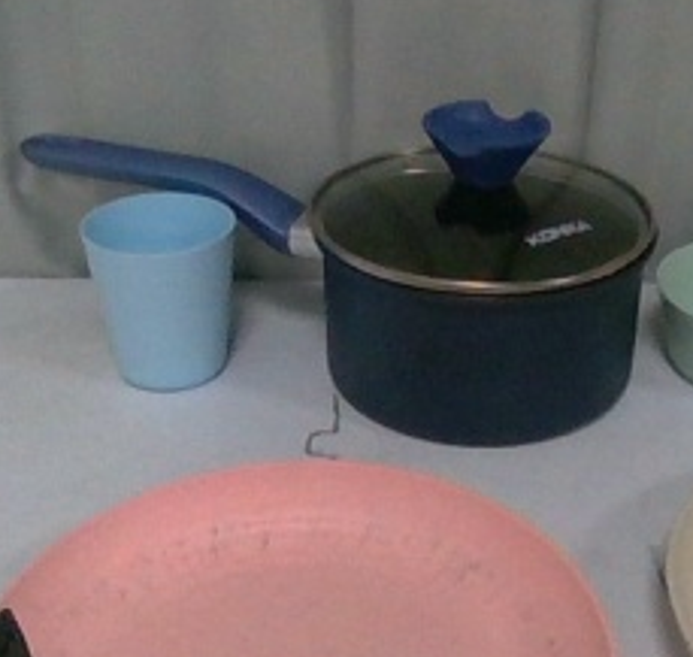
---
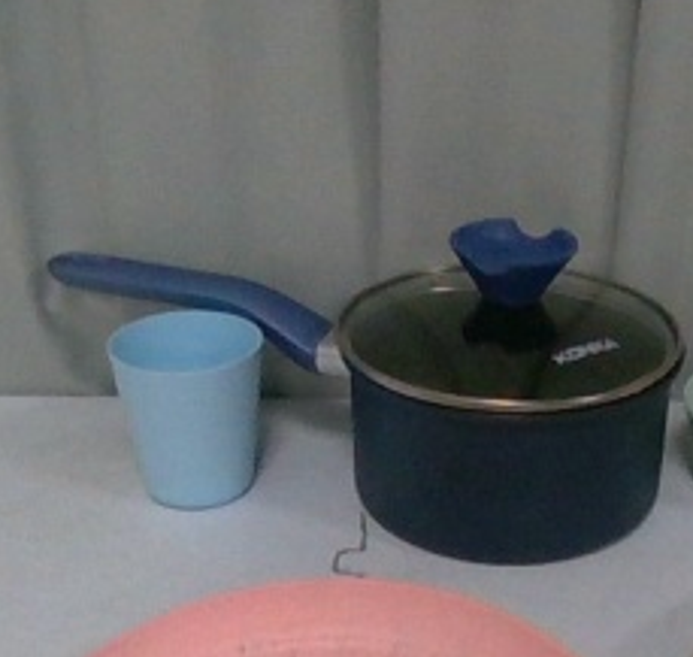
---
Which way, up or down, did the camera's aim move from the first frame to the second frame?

Up

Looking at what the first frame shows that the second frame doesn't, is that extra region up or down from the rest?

Down

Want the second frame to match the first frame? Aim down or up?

Down

